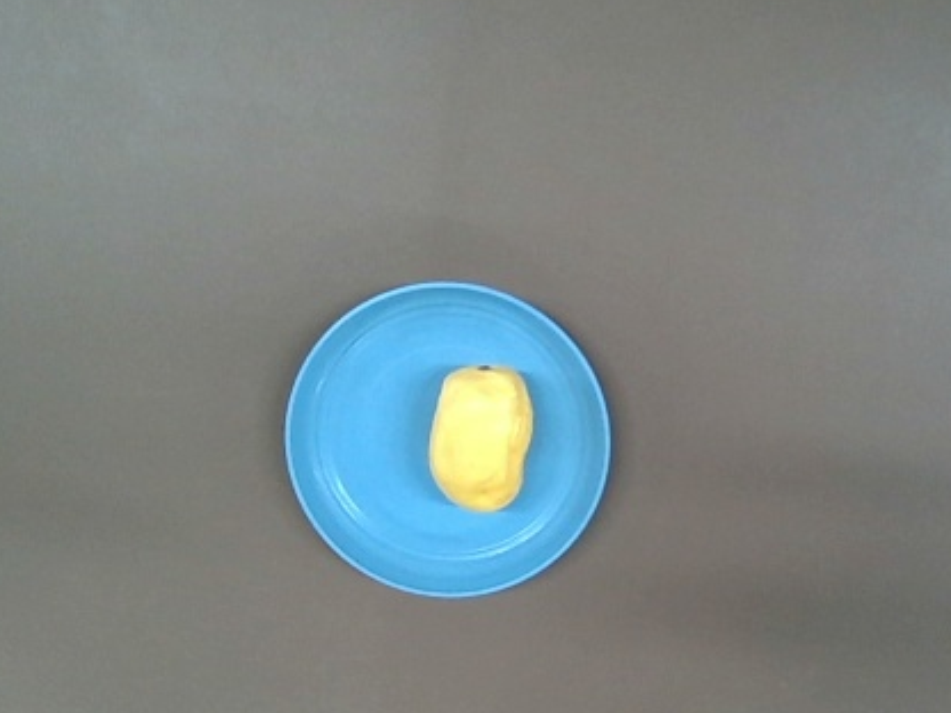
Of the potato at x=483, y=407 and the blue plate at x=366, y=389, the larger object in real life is the blue plate.
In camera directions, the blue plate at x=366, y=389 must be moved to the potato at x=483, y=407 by 7.5 centimetres right, 1.4 centimetres down and 3.6 centimetres back.
